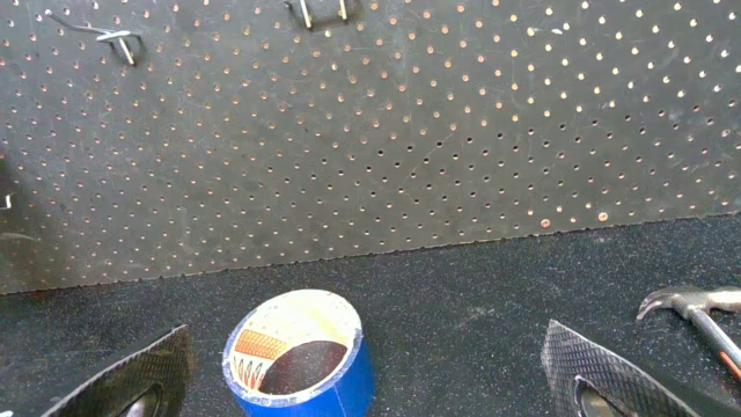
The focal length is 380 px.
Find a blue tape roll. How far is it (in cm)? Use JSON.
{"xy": [340, 395], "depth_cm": 21.3}
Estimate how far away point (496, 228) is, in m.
0.355
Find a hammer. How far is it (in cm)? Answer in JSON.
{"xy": [690, 300], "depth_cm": 25.6}
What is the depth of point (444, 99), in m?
0.306
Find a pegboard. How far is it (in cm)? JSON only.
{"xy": [435, 122], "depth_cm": 31.5}
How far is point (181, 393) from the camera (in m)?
0.092
